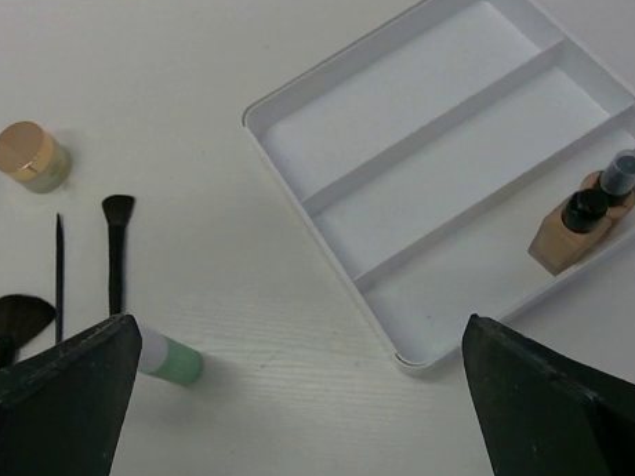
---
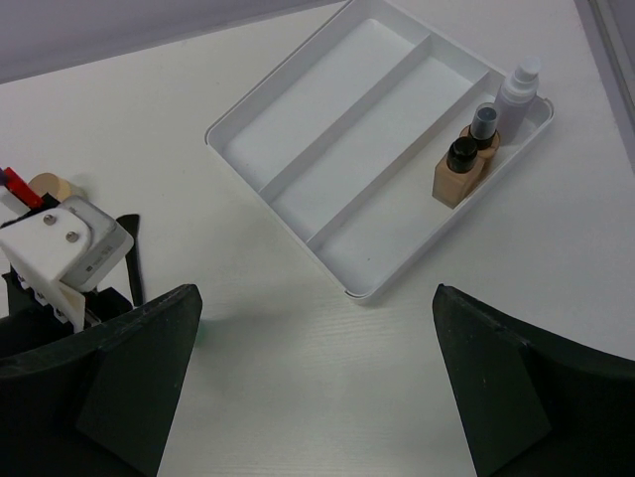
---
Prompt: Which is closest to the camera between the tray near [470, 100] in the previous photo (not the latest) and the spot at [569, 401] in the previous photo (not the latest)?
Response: The spot at [569, 401] in the previous photo (not the latest) is nearer the lens.

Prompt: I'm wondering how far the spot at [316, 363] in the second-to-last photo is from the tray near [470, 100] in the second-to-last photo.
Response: Roughly 25.3 cm.

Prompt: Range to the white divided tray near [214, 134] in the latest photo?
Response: I'd say 45.4 cm.

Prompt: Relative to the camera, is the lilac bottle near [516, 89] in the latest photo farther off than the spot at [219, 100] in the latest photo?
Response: no

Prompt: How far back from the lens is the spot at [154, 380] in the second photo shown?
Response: 10.9 cm from the camera.

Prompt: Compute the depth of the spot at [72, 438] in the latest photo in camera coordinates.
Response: About 7.4 cm.

